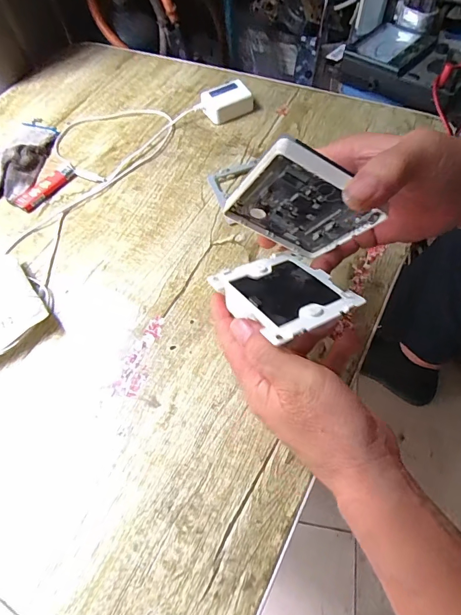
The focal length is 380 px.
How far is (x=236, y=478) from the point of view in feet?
0.999

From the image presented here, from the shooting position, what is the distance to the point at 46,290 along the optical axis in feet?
1.351

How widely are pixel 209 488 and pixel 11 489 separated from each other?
6.57 inches

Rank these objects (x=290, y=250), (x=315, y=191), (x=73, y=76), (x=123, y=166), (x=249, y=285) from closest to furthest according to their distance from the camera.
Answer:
(x=315, y=191)
(x=249, y=285)
(x=290, y=250)
(x=123, y=166)
(x=73, y=76)

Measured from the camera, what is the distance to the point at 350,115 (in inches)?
20.67

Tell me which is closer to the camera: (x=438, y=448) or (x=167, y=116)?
(x=167, y=116)

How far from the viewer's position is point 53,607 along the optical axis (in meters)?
0.273

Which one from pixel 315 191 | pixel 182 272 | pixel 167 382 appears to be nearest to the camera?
pixel 315 191

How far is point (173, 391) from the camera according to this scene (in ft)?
1.135

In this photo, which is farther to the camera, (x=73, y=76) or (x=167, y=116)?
(x=73, y=76)

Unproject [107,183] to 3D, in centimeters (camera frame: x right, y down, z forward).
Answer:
(-15.9, -15.9, 49.6)

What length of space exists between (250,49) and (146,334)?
69.4 cm

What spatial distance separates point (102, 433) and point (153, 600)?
0.129 m

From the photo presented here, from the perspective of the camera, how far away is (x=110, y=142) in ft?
1.766

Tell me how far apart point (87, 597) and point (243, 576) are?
0.371ft

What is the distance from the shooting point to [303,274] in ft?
0.966

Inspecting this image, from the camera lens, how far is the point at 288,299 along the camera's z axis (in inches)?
10.64

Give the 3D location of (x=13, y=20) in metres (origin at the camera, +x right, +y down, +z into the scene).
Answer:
(-0.346, -0.457, 0.612)

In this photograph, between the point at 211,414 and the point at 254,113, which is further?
the point at 254,113

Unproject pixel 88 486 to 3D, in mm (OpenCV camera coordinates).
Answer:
(-116, 145, 313)

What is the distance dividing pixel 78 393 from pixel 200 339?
0.123 meters

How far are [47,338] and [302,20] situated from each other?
82.8cm

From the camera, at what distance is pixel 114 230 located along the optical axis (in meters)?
0.454
